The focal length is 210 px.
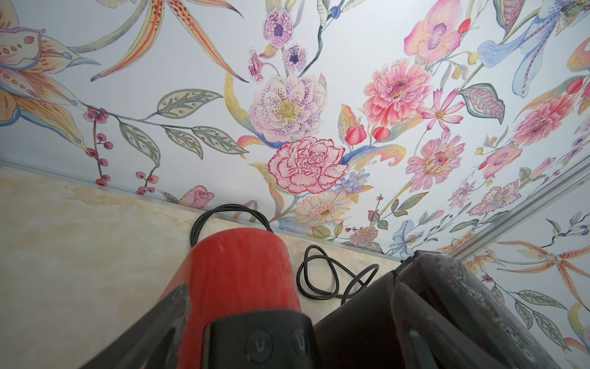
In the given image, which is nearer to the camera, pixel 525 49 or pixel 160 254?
pixel 160 254

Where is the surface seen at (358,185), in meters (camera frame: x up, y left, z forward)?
(-0.011, -0.148, 0.463)

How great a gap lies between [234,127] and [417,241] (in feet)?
2.226

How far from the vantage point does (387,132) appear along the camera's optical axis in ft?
1.296

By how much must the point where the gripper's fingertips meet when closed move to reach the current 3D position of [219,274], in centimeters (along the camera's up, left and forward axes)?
(0.0, 4.2, 2.3)

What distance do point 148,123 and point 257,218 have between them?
23.8 cm

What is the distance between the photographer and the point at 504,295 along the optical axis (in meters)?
0.670

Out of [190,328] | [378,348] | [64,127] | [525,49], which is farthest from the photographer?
[525,49]

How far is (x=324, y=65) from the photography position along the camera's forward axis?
0.989 feet

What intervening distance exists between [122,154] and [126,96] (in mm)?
89

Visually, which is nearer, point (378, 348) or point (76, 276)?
point (378, 348)

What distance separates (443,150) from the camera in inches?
17.98

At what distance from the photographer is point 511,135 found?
0.475 meters

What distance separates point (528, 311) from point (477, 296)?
76.7 centimetres

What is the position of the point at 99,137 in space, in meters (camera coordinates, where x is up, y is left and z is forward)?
(0.056, 0.274, 0.294)

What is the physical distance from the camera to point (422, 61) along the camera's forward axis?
328 millimetres

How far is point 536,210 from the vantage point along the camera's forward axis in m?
0.662

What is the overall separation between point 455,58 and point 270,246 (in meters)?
0.411

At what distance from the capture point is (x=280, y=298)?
0.384ft

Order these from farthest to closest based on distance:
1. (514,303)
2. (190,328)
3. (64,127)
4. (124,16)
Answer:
(514,303), (64,127), (124,16), (190,328)

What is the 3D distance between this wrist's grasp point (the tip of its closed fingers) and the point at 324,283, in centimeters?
36.7

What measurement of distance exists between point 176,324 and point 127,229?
0.280 m

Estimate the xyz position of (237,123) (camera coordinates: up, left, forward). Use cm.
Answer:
(8.3, 8.5, 32.4)

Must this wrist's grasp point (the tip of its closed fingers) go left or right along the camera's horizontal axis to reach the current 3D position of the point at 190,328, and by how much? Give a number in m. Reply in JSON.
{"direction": "left", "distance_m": 0.050}

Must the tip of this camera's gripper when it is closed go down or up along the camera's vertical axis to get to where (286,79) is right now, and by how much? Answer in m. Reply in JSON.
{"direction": "up", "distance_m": 0.187}

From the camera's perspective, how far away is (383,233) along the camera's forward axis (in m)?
0.606

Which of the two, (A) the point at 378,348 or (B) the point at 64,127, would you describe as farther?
(B) the point at 64,127
